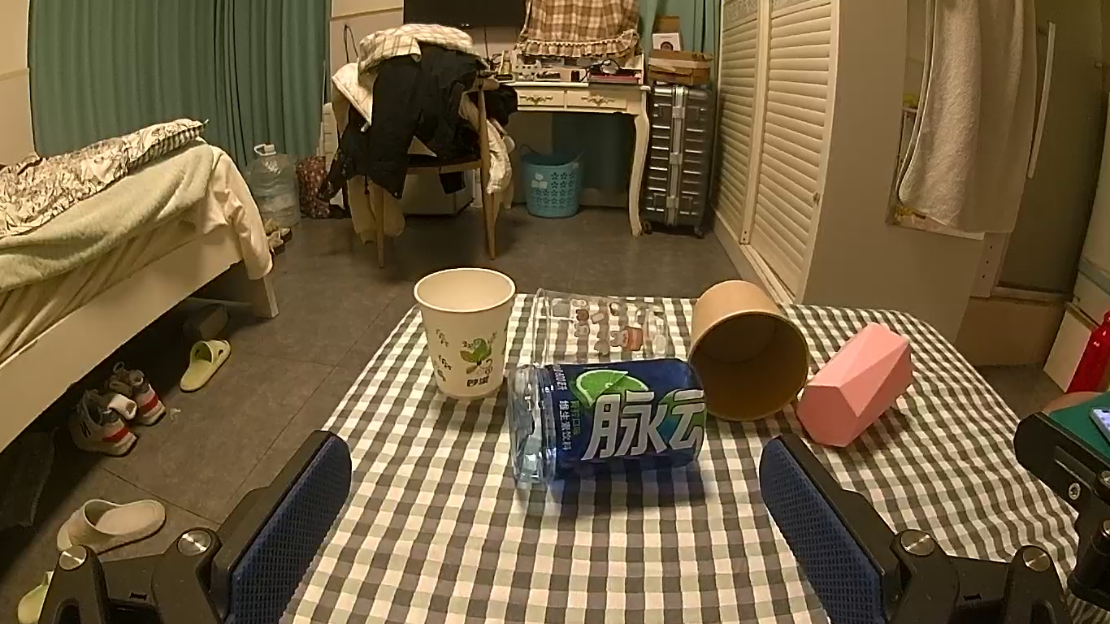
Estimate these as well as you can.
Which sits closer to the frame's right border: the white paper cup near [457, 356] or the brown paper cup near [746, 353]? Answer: the brown paper cup
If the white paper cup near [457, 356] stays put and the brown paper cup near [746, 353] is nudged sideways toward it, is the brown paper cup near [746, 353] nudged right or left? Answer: left
